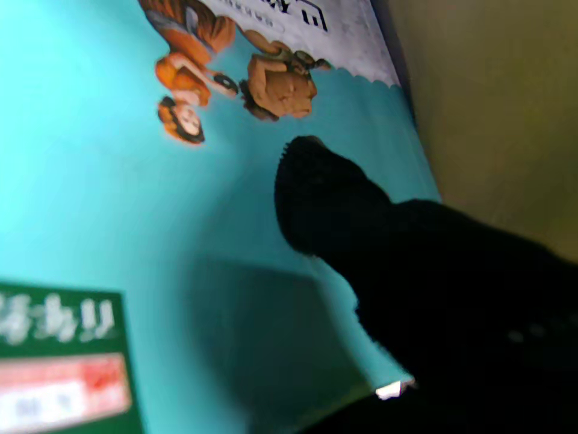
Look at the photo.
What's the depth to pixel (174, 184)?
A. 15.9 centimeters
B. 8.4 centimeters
B
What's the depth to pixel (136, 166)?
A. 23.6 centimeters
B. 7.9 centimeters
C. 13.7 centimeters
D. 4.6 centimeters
B
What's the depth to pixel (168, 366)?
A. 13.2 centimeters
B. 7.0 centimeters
B
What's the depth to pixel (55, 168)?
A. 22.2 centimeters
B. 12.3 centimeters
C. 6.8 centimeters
C
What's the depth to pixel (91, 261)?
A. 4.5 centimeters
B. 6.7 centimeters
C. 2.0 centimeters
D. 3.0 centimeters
B
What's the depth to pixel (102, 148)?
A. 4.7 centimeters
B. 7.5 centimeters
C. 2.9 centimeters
B
